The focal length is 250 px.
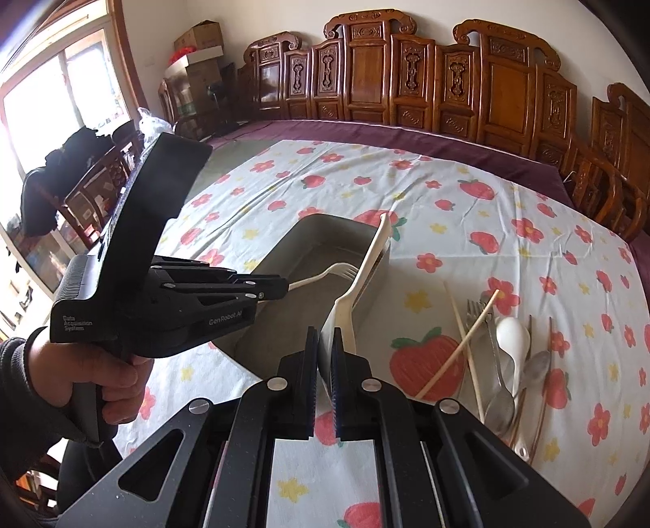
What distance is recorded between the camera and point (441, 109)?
880 millimetres

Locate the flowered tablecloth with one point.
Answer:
(447, 202)

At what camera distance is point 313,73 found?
1.113 metres

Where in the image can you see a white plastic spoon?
[365, 267]

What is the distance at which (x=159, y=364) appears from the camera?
0.857ft

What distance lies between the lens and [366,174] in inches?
19.31

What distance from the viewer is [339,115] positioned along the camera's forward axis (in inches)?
47.12

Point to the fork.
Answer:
(325,274)

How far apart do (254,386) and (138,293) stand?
0.073 metres

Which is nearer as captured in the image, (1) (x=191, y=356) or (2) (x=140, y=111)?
(1) (x=191, y=356)

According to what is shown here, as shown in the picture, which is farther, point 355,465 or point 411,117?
point 411,117

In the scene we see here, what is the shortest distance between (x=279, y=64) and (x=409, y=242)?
1.600 metres

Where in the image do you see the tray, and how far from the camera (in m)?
(276, 260), 0.299 m

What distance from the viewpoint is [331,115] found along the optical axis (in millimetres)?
1222

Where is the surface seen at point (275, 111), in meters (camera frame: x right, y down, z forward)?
(-0.326, -1.097, 1.403)

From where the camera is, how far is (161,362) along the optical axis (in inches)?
10.38

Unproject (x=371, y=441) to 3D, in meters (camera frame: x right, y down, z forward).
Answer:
(0.043, 0.151, 0.186)

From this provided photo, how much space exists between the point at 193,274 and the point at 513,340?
0.300 metres

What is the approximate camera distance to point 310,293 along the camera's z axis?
0.306 metres

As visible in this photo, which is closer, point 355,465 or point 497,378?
point 355,465

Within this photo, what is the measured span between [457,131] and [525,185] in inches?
18.57
